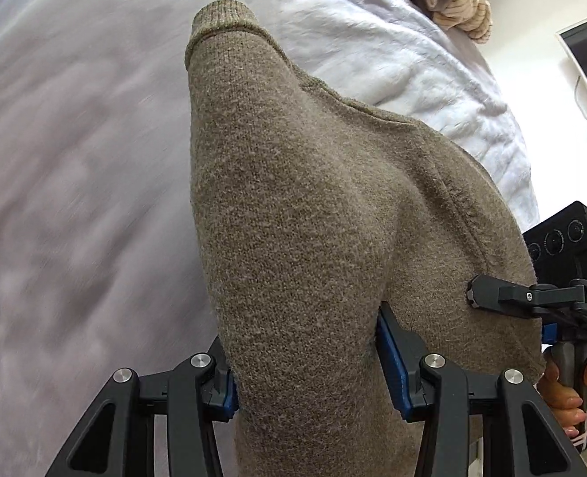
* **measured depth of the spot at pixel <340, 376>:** 8cm
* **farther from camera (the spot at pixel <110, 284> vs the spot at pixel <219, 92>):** the spot at pixel <110, 284>
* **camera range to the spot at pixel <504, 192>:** 42cm
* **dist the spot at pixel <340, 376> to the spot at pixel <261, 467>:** 5cm
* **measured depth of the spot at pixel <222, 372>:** 8cm
